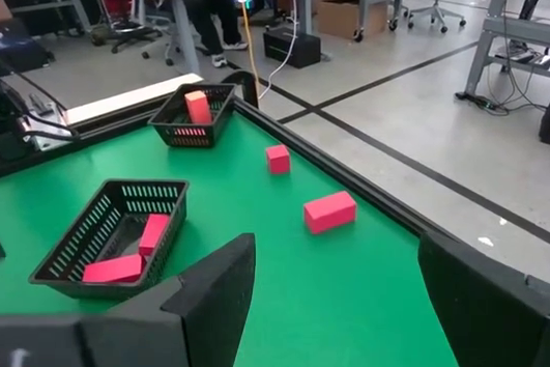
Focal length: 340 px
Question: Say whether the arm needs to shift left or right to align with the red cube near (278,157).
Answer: The answer is left.

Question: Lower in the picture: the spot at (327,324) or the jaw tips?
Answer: In the picture, the spot at (327,324) appears lower than the jaw tips.

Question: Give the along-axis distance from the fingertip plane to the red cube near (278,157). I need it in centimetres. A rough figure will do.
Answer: About 39 centimetres.

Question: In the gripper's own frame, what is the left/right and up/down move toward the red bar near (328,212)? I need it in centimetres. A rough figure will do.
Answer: Move 2 centimetres right and 12 centimetres down.

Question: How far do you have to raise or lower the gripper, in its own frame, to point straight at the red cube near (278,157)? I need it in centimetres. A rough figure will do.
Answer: Move the gripper 8 centimetres down.

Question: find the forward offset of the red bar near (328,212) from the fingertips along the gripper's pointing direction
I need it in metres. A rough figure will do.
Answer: About 0.28 metres, forward only.

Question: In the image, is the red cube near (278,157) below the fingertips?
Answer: No.

